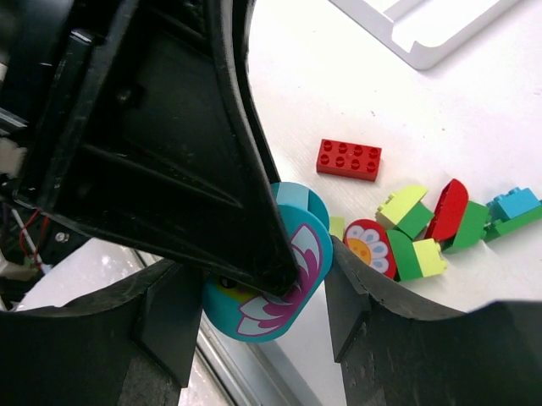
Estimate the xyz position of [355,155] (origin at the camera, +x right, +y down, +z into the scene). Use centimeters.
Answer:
(8.0, -4.7, 34.4)

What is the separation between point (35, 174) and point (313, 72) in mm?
372

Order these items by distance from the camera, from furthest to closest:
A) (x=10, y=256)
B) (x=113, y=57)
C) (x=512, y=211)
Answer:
(x=10, y=256)
(x=512, y=211)
(x=113, y=57)

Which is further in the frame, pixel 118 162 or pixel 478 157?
pixel 478 157

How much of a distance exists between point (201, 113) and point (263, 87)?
336mm

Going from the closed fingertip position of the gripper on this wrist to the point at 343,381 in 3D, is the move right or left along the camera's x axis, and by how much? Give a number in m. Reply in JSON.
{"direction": "right", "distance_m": 0.025}

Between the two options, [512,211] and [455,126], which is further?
[455,126]

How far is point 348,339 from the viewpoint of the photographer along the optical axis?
0.09 meters

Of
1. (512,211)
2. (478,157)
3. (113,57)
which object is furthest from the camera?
(478,157)

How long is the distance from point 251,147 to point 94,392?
0.221 ft

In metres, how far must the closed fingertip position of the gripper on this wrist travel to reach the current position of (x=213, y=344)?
0.22

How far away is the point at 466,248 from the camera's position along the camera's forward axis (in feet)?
0.95

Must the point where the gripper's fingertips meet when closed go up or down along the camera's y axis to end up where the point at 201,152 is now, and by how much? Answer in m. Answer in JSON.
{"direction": "up", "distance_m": 0.033}

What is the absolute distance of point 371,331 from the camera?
0.237ft

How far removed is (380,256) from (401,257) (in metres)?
0.02

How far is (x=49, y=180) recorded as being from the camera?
0.09m

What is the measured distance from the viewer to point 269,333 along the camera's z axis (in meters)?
0.13

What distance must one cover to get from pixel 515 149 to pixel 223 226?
36.1cm

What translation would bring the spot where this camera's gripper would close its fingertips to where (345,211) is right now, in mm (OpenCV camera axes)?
(75, -7, 196)

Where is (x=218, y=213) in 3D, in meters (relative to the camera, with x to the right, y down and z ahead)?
(-0.018, 0.004, 0.102)

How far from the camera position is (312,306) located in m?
0.32

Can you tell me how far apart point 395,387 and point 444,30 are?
0.45 metres

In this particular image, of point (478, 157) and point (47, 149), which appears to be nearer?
point (47, 149)

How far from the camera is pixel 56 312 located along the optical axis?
66mm

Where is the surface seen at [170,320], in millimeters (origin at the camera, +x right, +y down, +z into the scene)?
(-31, 35, 97)

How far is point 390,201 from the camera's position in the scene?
31.1cm

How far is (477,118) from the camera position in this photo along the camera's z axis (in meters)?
0.36
